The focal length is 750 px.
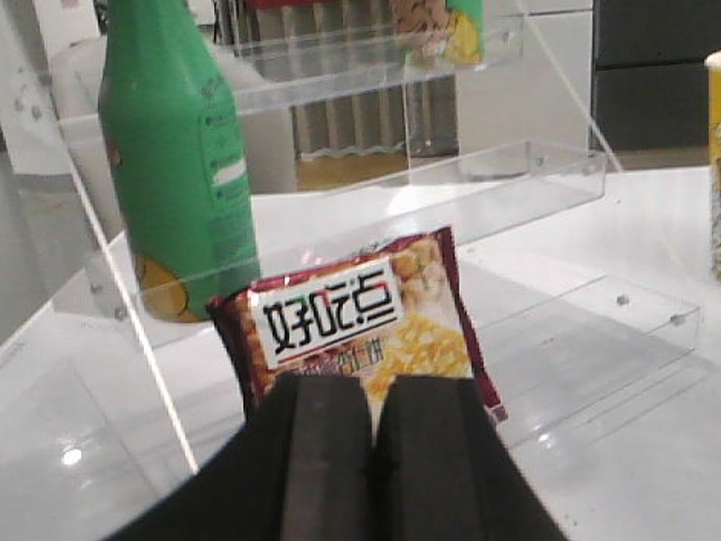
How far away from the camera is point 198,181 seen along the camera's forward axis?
14.30 inches

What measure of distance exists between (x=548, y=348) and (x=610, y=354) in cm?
4.2

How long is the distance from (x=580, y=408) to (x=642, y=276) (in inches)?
8.36

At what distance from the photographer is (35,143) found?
1.465 ft

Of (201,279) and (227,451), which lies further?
(201,279)

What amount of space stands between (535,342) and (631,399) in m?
0.091

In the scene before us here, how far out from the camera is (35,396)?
0.536 meters

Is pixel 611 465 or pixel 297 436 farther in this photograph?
pixel 611 465

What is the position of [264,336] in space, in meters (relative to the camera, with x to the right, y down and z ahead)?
(-0.045, 0.031, 0.353)

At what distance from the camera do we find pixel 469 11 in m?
0.519

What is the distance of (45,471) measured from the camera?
45.3cm

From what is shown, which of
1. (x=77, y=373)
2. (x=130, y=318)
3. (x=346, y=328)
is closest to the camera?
(x=130, y=318)

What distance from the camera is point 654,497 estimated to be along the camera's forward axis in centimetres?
38.5

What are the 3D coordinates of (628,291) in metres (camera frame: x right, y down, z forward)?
(0.216, 0.017, 0.602)

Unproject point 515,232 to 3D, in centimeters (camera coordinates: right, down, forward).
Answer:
(15.7, -3.9, 75.6)

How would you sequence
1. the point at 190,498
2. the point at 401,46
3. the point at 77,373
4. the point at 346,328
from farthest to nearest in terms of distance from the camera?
1. the point at 77,373
2. the point at 401,46
3. the point at 346,328
4. the point at 190,498

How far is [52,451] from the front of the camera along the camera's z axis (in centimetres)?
47.3

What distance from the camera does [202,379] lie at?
0.537 meters

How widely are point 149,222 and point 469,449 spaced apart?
0.303 metres

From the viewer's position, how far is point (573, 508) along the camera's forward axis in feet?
1.259

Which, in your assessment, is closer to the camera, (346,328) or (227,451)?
(227,451)

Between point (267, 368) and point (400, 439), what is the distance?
0.265 m

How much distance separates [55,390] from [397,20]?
0.356m
